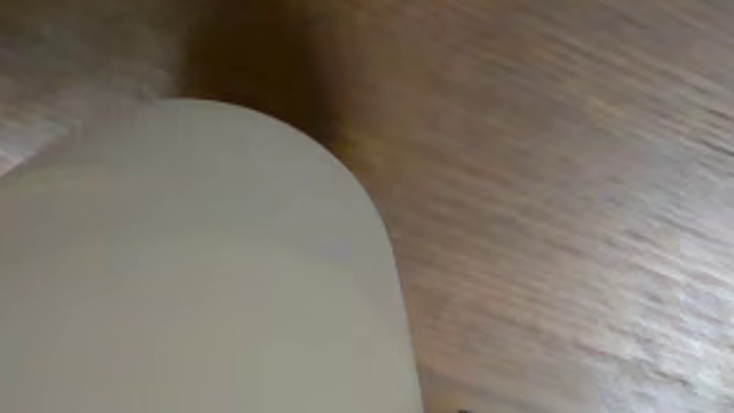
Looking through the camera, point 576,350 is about 15 cm away.
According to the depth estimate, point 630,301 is 14 cm from the camera.
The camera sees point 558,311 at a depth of 15 cm.
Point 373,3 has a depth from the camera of 12 cm.
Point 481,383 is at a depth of 16 cm.
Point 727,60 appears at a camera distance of 11 cm.
